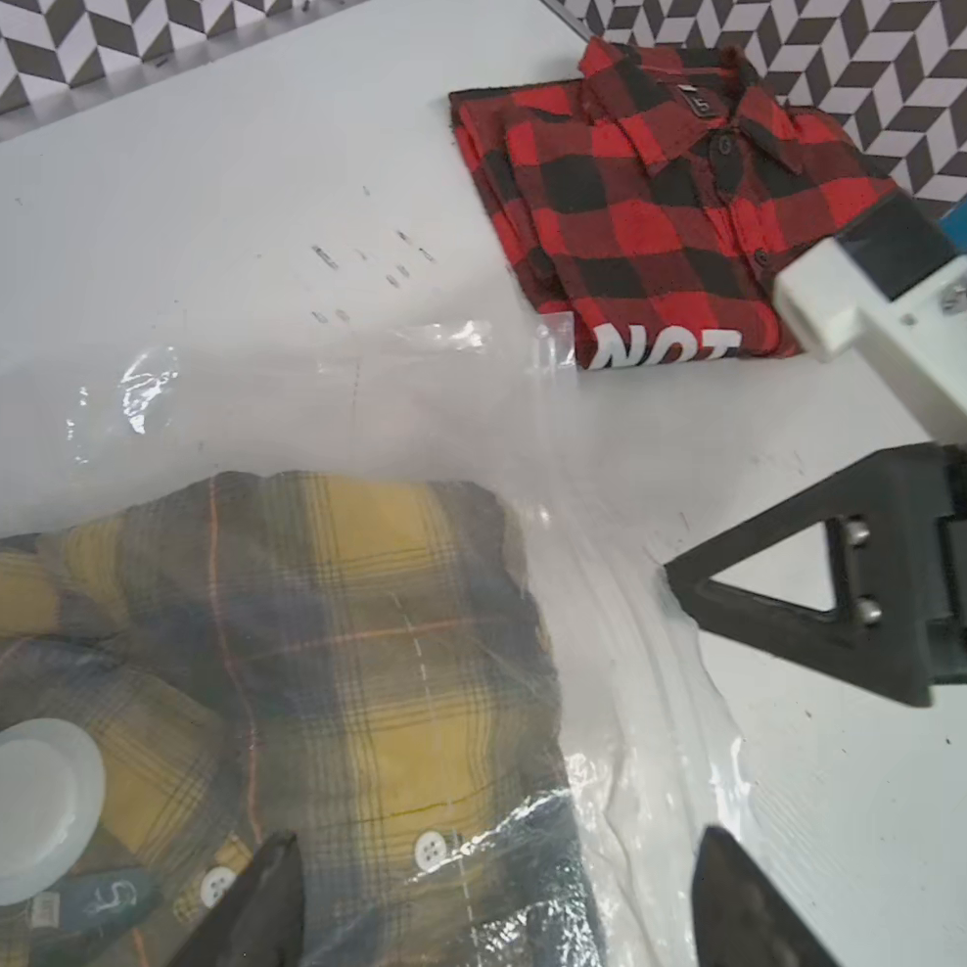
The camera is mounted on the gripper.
With pixel columns counted from the left edge, is the yellow plaid shirt at pixel (286,634)'s column minus the centre column positive or negative?
A) negative B) positive
Answer: A) negative
Suppose a sheet of paper hides the photo's left half. Would most of the vacuum bag at pixel (631,685) be hidden?
A) yes B) no
Answer: B) no
